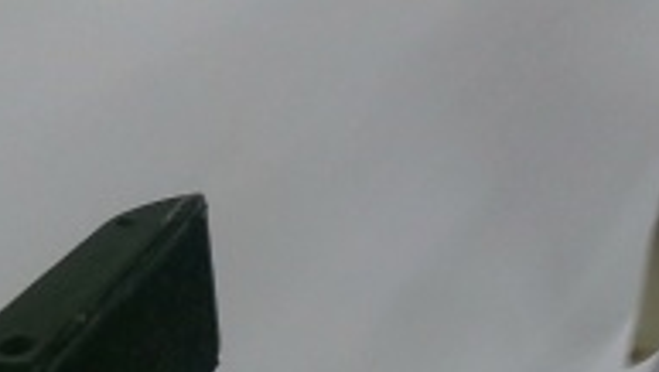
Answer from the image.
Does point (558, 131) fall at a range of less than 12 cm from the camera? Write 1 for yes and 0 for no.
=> 0
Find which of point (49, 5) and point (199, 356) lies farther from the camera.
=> point (49, 5)
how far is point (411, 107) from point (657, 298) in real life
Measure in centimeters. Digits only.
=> 12.4
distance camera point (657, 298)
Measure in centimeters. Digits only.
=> 17.1
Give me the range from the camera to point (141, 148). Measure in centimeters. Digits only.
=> 27.7
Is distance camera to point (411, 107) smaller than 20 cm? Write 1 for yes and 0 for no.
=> 0
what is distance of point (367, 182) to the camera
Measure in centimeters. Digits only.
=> 25.3
